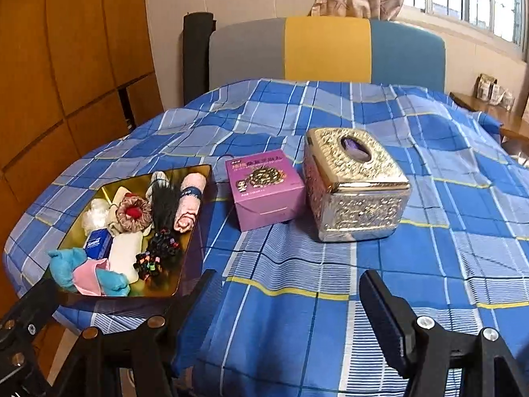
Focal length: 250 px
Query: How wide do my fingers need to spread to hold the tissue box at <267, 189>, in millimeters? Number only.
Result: 102
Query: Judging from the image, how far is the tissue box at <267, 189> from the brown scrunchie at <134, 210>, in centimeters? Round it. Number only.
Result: 22
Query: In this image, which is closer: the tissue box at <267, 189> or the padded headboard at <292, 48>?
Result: tissue box
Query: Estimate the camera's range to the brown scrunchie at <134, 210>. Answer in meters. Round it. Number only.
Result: 0.34
